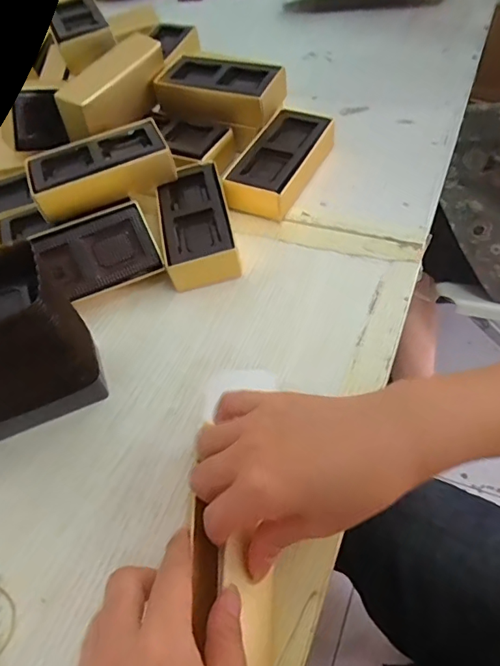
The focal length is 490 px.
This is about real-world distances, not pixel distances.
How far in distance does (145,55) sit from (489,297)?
0.549 metres

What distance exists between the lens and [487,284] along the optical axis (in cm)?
68.7

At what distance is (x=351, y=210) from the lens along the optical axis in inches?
16.62

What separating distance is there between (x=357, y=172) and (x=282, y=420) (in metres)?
0.291

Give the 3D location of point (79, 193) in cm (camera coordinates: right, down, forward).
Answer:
(-14.0, -11.4, 40.1)

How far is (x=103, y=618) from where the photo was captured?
0.214m

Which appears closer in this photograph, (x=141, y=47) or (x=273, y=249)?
(x=273, y=249)

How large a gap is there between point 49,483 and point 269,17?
25.13 inches

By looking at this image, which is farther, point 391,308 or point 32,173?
point 32,173

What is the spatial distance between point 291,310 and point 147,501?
0.551 feet

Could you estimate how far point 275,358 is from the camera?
0.346 m

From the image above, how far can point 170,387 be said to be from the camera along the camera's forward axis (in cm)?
34.4

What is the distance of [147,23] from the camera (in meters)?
0.642

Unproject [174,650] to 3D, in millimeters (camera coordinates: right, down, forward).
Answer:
(-30, 127, 195)

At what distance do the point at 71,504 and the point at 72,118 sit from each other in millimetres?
322

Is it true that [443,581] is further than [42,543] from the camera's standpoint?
Yes

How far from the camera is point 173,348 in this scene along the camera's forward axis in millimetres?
361

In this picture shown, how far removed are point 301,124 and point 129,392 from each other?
0.297 metres

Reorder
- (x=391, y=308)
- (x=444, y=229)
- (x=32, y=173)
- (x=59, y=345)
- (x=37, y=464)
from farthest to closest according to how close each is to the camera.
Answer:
(x=444, y=229) > (x=32, y=173) > (x=391, y=308) > (x=37, y=464) > (x=59, y=345)

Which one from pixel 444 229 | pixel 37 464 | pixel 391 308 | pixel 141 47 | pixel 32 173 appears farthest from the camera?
pixel 444 229

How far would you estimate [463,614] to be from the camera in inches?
15.61

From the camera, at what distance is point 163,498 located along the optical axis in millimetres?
300

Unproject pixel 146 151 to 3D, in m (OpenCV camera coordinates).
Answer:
(-0.085, -0.149, 0.402)
